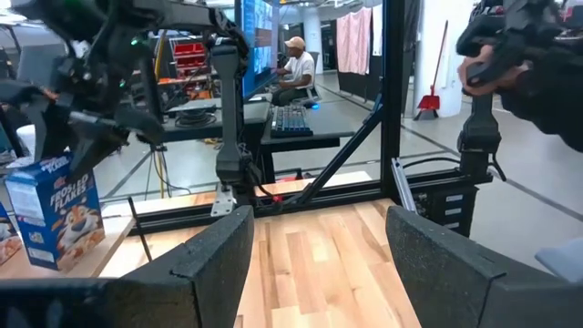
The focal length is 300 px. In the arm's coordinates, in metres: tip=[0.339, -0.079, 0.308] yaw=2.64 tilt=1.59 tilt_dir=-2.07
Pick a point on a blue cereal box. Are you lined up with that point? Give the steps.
Blue cereal box: at (56, 205)
Going straight down, the gripper lands: below the picture
Offset right in the picture ≈ -0.285 m
Offset up in the picture ≈ 0.198 m
Picture right, in the arm's axes = (cos(yaw), sin(yaw)) = (cos(2.64), sin(2.64)) = (-0.877, 0.481)
Picture up, in the arm's axes = (-sin(yaw), cos(yaw)) = (-0.481, -0.877)
Move = offset right · picture right + offset up · picture up = -0.285 · (-0.877, 0.481) + 0.198 · (-0.481, -0.877) = (0.155, -0.311) m
Target = tip + move = (0.339, -0.079) + (0.155, -0.311) = (0.494, -0.390) m
Distance to move = √(0.155² + (-0.311)²) = 0.347 m
Lined up (within 0.02 m)? 0.347 ≥ 0.02, so no
